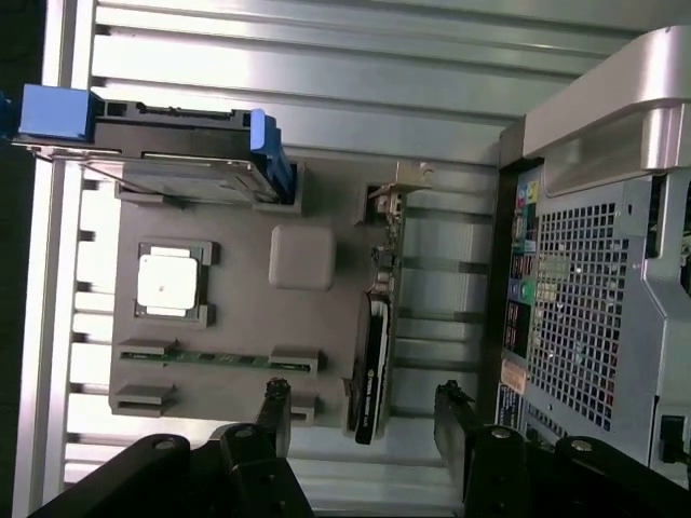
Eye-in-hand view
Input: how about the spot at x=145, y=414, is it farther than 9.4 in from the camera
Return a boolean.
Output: True
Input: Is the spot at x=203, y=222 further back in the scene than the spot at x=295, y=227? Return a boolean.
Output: True
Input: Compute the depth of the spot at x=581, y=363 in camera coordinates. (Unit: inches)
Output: 8.9
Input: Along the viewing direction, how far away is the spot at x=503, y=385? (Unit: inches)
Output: 12.8
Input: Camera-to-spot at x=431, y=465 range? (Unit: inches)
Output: 13.4
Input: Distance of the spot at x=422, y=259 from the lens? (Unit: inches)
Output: 13.3
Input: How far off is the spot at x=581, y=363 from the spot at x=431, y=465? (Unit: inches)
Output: 6.6
